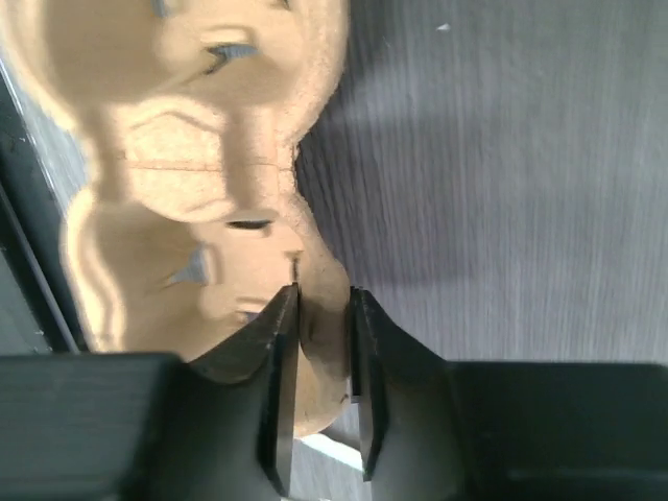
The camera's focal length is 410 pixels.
1. Verify: the point at <336, 378> has smaller depth from the camera than the point at <22, 315>.
Yes.
2. Roughly how far is the point at <88, 122> from the point at <262, 395> in the actual scene in cm? Tell me briefly.
Around 9.9 centimeters, point to point.
3. Give the depth of the point at <88, 122> relative to the camera. [cm] Tell me briefly.
Roughly 11.9 centimeters.
4. Given the point at <262, 395> and the point at <104, 293>, return the one farther from the camera. Tell me briefly.
The point at <104, 293> sits farther back.
5. What distance separates the point at <23, 261> from the camera in cm? Tell me briefly.
21.0 centimeters from the camera.
6. What's the camera depth reading for the point at <14, 230> in cm? Tell me briefly.
Close to 20.6 centimeters.
